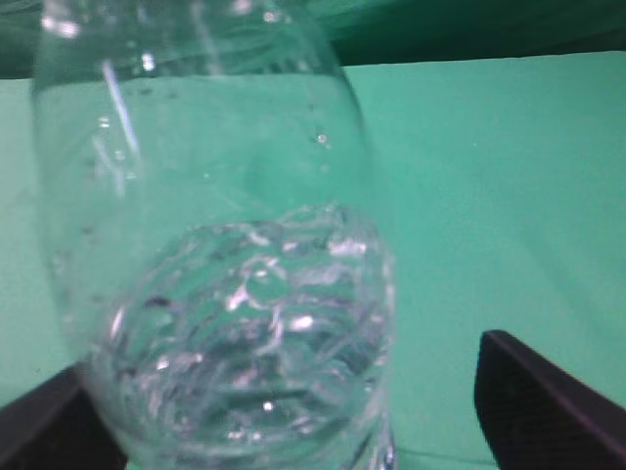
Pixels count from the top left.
farther from lens, the spot at 538,264 or the spot at 453,397: the spot at 538,264
the spot at 446,347 depth: 8 inches
depth reading for the spot at 402,357: 8 inches
Distance (the spot at 446,347, the spot at 453,397): 1 inch
